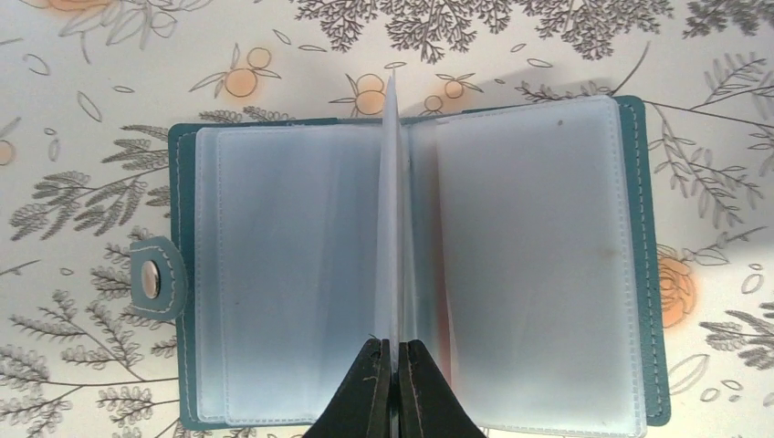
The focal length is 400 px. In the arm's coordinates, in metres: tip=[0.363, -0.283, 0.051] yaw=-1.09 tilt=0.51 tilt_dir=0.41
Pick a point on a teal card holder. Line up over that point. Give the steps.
Teal card holder: pixel (170, 255)
Going straight down, the gripper lands at: (392, 325)
Error right in the image ≈ -0.071 m
Error up in the image ≈ 0.027 m
Image right, in the arm's axes = (cos(yaw), sin(yaw)) = (cos(-1.09), sin(-1.09)) = (0.462, -0.887)
Image up, in the arm's axes = (-sin(yaw), cos(yaw)) = (0.887, 0.462)
Move = error right * image right + error up * image up = -0.071 * (0.462, -0.887) + 0.027 * (0.887, 0.462) = (-0.009, 0.075) m
Target = tip + move = (0.363, -0.283) + (-0.009, 0.075) = (0.354, -0.208) m
Distance to move = sqrt((-0.009)^2 + 0.075^2) = 0.076 m
Already lined up (within 0.02 m)? 0.076 >= 0.02, so no
